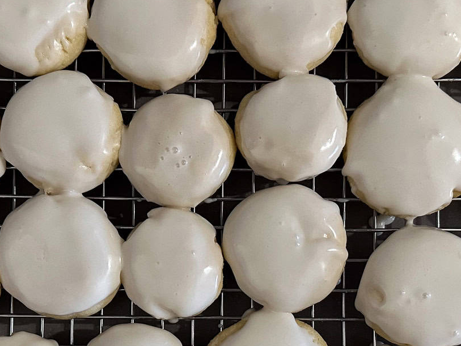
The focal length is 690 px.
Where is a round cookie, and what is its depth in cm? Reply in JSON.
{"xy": [411, 148], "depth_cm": 31.3}
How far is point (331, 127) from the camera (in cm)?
31.2
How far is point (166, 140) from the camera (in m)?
0.31
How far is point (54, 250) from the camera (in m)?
0.31
